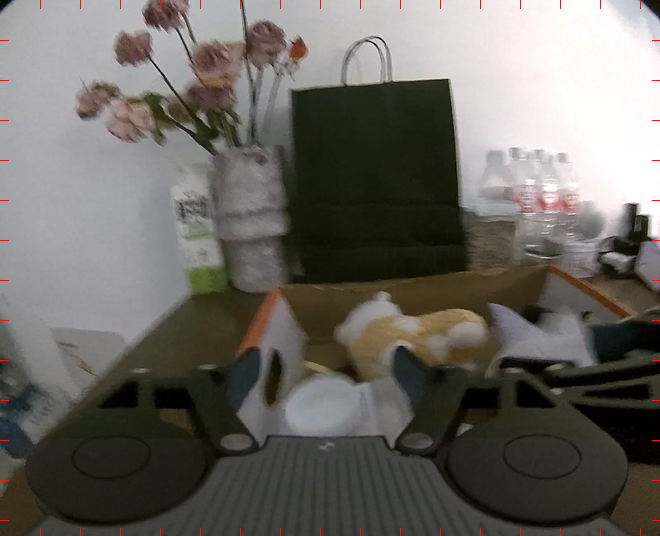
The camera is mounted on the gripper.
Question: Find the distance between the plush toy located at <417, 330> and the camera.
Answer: 212 millimetres

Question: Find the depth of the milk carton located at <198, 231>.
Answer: 509 millimetres

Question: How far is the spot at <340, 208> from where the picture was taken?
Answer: 461 millimetres

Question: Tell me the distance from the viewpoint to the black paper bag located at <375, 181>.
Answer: 443 millimetres

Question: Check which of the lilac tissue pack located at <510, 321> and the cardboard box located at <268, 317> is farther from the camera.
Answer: The cardboard box

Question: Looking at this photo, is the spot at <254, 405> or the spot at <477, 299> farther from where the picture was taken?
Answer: The spot at <477, 299>

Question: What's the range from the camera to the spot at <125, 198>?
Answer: 599 millimetres

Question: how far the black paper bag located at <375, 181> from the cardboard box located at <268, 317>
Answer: 280 millimetres

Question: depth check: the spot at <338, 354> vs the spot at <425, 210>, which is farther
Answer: The spot at <425, 210>

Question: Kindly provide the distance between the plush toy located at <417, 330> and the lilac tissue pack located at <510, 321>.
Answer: 75 millimetres

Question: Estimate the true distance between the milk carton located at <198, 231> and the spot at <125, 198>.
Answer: 285 millimetres

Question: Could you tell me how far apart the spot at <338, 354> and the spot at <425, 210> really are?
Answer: 262 millimetres

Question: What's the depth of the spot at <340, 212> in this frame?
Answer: 463 millimetres

